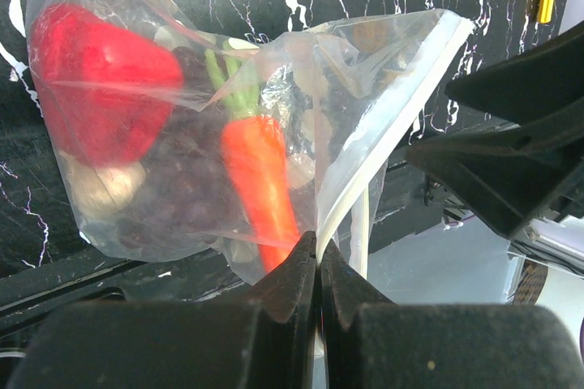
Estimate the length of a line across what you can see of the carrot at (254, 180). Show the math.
Physical size: about 3.6 cm
Edges: (234, 187), (286, 170)
Size in the image = sqrt((286 - 234)^2 + (187 - 170)^2) = 55 px
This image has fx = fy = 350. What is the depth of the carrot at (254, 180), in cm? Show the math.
Distance = focal length * physical size / size in the image = 350 * 3.6 / 55 = 22.9 cm
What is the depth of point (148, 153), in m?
0.266
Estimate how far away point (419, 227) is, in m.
0.557
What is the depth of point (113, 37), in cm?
22.1
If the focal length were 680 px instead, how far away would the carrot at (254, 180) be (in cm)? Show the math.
Distance = focal length * physical size / size in the image = 680 * 3.6 / 55 = 44.5 cm
